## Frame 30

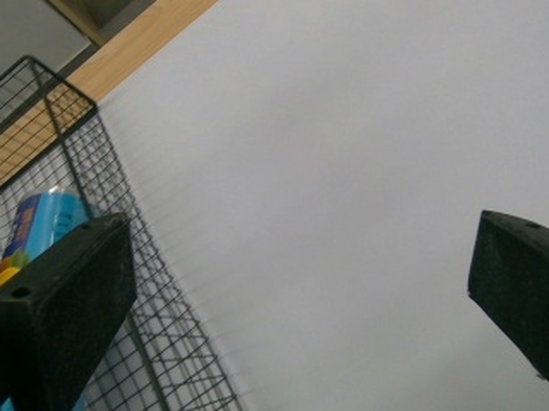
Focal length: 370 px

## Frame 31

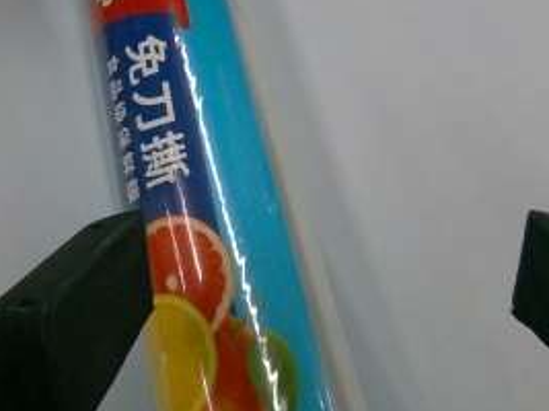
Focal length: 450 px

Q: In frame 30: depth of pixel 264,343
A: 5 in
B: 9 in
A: B
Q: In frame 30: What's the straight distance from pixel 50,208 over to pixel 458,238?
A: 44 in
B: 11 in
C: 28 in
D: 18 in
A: B
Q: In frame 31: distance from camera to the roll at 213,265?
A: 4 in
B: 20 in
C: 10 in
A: A
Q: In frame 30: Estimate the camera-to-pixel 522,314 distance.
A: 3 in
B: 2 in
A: A
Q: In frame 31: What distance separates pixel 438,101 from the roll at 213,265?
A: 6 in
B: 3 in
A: A
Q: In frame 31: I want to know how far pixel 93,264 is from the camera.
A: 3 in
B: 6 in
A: A
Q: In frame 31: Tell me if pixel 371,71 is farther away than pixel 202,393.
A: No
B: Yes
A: B
